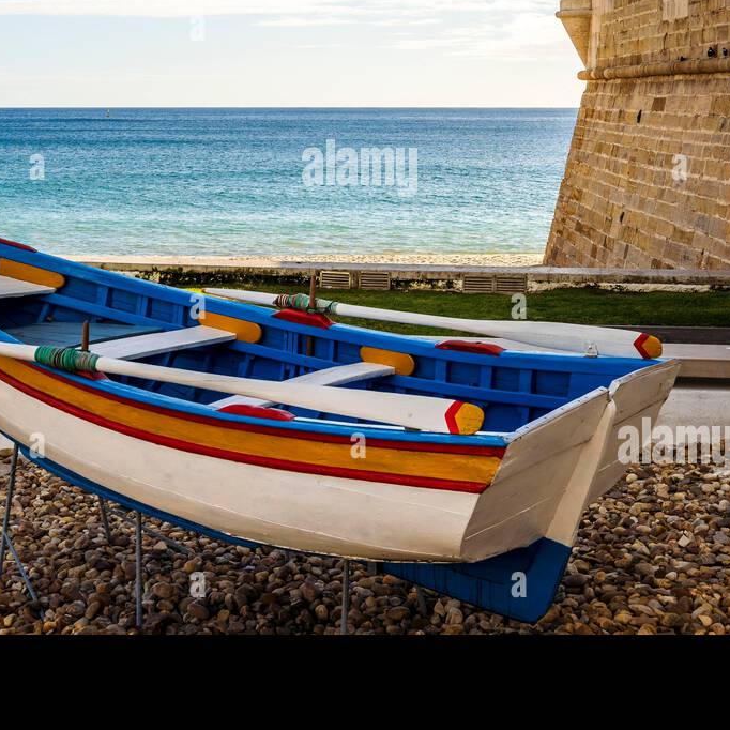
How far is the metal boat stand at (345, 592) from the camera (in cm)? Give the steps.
Edges: (347, 560), (344, 634)
True size ≈ 27.0 cm
Size in the image = √((347 - 344)² + (634 - 560)²) = 74 px
Focal length ≈ 1120 px
Depth = focal length × true size / size in the image = 1120 × 27.0 / 74 = 408.6 cm
